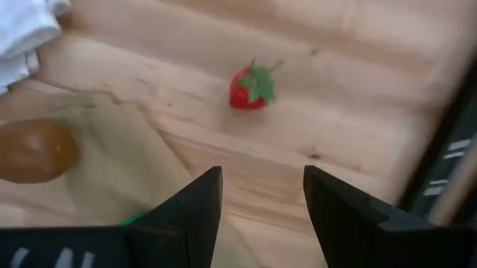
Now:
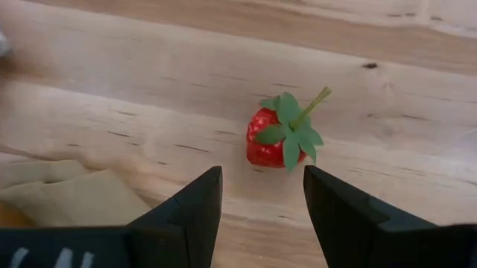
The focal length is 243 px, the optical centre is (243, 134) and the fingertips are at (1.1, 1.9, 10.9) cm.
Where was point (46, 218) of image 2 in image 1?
[81, 137]
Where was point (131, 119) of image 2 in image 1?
[150, 70]
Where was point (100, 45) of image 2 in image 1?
[135, 15]
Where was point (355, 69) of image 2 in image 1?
[303, 53]
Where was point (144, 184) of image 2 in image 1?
[156, 119]
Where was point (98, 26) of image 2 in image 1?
[136, 2]
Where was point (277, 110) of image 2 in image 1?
[251, 68]
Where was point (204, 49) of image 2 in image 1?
[207, 27]
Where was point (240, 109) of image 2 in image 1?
[227, 71]
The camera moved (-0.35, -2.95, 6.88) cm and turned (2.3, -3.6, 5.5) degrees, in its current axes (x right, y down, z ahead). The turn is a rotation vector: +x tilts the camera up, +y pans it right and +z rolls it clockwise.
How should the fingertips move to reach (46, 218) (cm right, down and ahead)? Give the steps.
Match in image 1: (81, 137)
Lens distortion: small
Corrected for the turn = (81, 137) rotated by (-2.3, 3.6, -5.5) degrees = (103, 161)
Disparity in x = 103 - 46 = 57 px
Pixels from centre = 103 - 243 = -140 px
Depth = (focal length * move right - pixels from centre * move ahead) / disparity = (243 * (-0.35) - (-140) * 6.88) / 57 = (-85.05 - (-963.2)) / 57 = 878.15 / 57 = 15.4 cm
Right of the camera ≈ -12.7 cm
Down from the camera ≈ 5.4 cm
Offset = (right, down, depth) - fingertips = (-12.7, 5.4, 15.4) - (1.1, 1.9, 10.9) = (-13.8, 3.5, 4.5) cm
If I closed now, would that point be between the fingertips? no
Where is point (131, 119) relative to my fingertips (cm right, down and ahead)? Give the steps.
Match in image 1: (150, 70)
Lens distortion: small
Corrected for the turn = (150, 70) rotated by (-2.3, 3.6, -5.5) degrees = (163, 90)
Disparity in x = 163 - 131 = 32 px
Pixels from centre = 163 - 243 = -80 px
Depth = (focal length * move right - pixels from centre * move ahead) / disparity = (243 * (-0.35) - (-80) * 6.88) / 32 = (-85.05 - (-550.4)) / 32 = 465.35 / 32 = 14.5 cm
Right of the camera = (x - centre x) * depth / focal length = (131 - 243) * 14.5 / 243 = -6.7 cm
Down from the camera = (y - centre y) * depth / focal length = (119 - 134) * 14.5 / 243 = -0.9 cm
Offset = (right, down, depth) - fingertips = (-6.7, -0.9, 14.5) - (1.1, 1.9, 10.9) = (-7.8, -2.8, 3.6) cm
If I closed now, would that point be between the fingertips? no
